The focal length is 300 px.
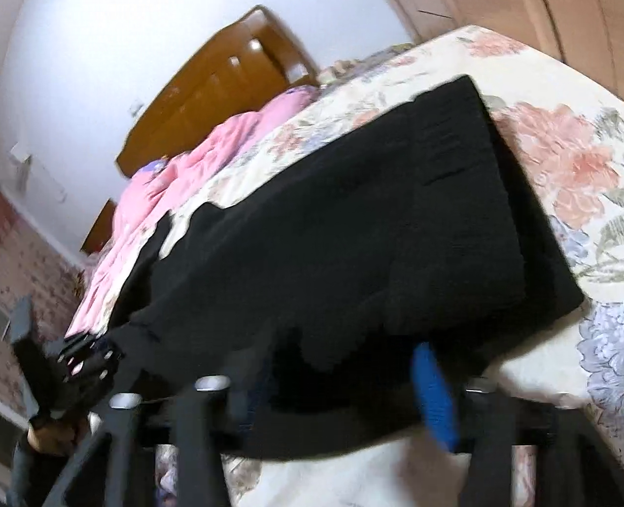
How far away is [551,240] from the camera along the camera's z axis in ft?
0.345

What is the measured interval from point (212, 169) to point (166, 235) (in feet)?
2.202

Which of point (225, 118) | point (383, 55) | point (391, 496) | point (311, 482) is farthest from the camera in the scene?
point (225, 118)

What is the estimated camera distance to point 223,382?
0.083m

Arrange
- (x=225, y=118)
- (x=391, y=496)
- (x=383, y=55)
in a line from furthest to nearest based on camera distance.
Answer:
(x=225, y=118)
(x=383, y=55)
(x=391, y=496)

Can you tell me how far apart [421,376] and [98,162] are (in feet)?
10.467

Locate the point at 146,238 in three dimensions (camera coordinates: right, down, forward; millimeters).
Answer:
(-513, -44, 840)

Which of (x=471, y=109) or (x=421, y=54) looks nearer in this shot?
(x=471, y=109)

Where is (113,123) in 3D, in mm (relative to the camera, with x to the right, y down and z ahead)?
(-1697, -1070, 1993)

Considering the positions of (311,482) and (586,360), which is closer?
(586,360)

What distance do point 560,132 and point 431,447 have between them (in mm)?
202

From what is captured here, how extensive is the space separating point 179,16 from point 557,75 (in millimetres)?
2105

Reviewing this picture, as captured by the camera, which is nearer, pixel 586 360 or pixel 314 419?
pixel 586 360

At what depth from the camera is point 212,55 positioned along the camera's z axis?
1.507 meters

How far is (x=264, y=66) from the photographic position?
1480 millimetres

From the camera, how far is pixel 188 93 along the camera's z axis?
1685mm

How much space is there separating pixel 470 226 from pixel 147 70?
2.382 m

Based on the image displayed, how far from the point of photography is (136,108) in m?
1.884

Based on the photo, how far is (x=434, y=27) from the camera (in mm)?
654

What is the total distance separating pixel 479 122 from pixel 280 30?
176.7cm

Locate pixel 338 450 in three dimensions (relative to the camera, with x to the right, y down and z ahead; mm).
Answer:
(11, 97, 127)

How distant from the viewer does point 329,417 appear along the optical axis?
13.4 cm

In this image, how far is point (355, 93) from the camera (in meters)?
0.409
